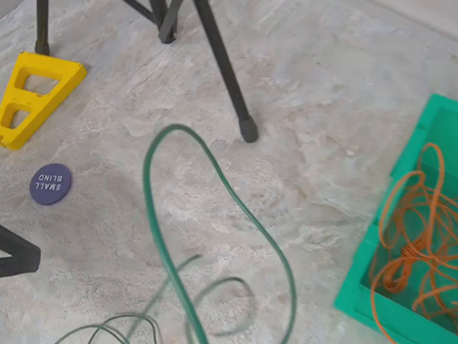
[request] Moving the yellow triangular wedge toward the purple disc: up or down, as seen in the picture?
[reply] Down.
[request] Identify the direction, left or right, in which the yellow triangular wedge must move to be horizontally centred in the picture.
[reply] Right.
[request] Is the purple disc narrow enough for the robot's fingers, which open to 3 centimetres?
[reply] No.
